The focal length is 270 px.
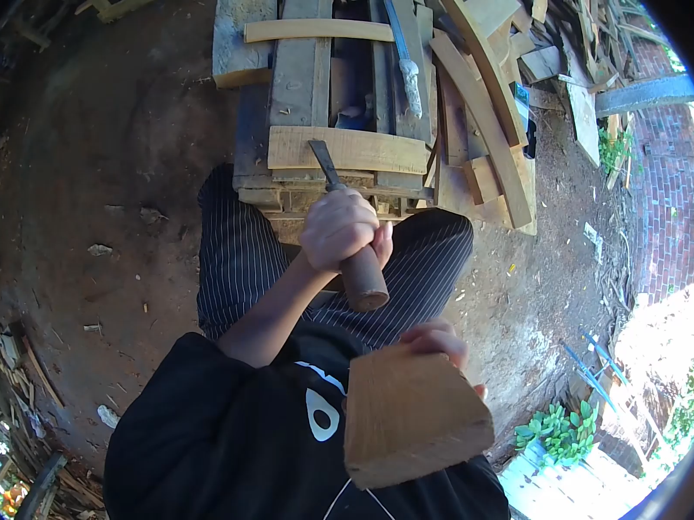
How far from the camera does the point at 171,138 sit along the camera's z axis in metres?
0.87

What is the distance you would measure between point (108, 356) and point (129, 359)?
172 millimetres

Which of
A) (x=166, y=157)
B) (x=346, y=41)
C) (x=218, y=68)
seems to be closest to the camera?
(x=218, y=68)

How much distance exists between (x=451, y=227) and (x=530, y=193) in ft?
0.80

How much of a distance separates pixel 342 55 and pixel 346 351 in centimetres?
52.4

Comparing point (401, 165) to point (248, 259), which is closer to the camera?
point (401, 165)

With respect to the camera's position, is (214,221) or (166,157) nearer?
(214,221)

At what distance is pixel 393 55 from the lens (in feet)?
1.20

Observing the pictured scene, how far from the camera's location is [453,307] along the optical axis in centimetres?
124.9

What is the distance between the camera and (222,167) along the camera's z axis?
1.616 feet

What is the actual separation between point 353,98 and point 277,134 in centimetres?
17.1

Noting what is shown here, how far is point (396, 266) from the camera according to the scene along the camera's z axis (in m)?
0.51

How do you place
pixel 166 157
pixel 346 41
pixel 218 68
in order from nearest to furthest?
pixel 218 68, pixel 346 41, pixel 166 157

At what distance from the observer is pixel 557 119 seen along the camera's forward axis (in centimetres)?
133.4

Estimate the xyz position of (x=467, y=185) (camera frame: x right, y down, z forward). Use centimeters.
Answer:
(23.9, -14.7, 47.4)

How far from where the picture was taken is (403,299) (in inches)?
19.01

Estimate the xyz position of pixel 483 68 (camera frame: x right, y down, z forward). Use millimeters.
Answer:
(293, -394, 390)

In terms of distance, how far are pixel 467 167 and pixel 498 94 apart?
0.18 metres

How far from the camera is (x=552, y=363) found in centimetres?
164.4

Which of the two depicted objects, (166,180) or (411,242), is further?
(166,180)

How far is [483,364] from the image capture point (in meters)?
1.40

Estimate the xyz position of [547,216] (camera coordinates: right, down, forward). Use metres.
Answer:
(1.313, -0.289, 1.351)

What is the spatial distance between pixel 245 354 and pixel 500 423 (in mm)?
2347
